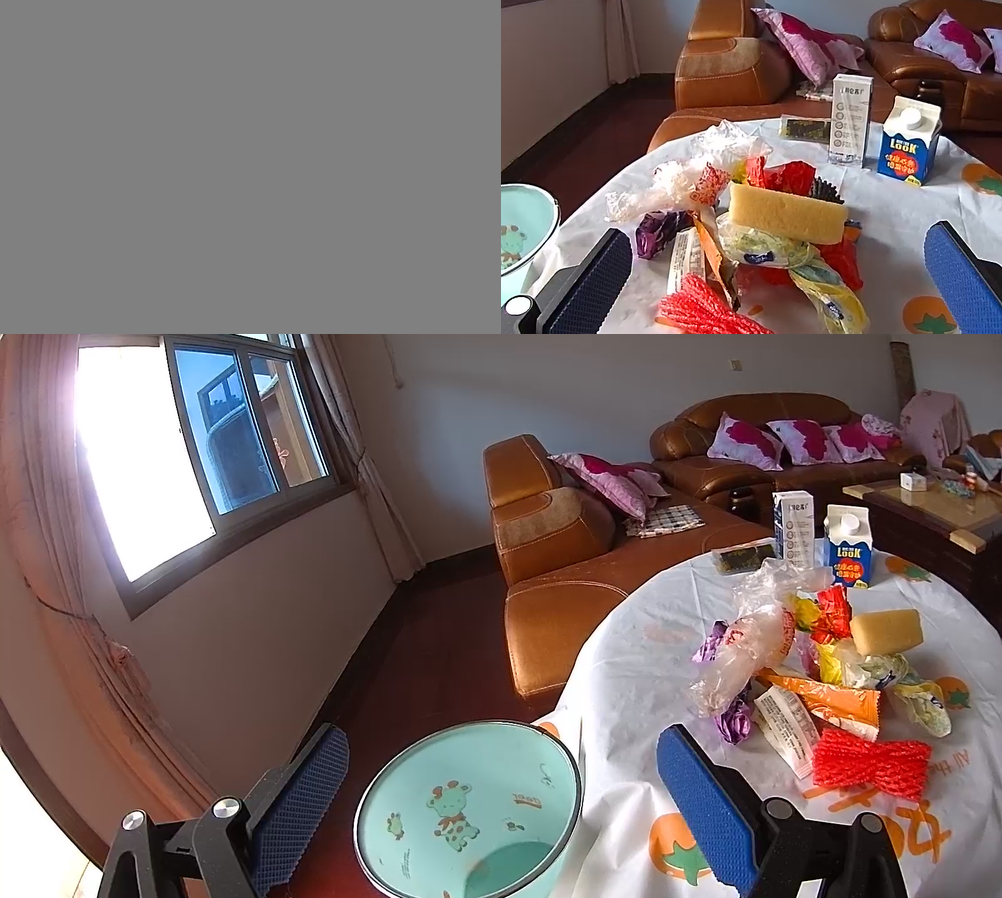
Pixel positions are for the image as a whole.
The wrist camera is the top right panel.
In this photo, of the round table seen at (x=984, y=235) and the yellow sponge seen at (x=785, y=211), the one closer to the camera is the yellow sponge.
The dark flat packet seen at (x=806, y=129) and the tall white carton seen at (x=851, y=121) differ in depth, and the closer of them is the tall white carton.
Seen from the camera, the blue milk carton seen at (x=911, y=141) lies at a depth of 47.3 centimeters.
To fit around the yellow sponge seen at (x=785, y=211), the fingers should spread 3.3 centimeters.
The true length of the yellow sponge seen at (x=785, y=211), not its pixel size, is 8.9 centimeters.
